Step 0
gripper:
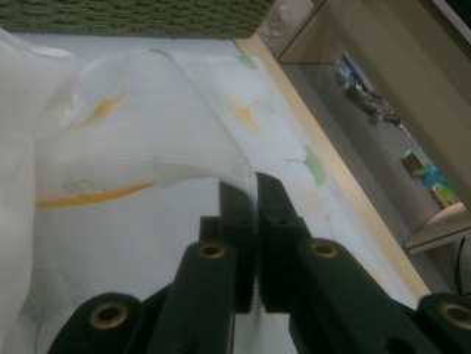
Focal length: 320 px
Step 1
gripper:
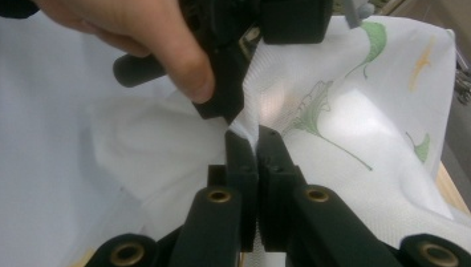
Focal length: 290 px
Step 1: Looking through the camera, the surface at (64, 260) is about 20.6 centimetres away.
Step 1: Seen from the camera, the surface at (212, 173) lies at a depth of 8.9 centimetres.
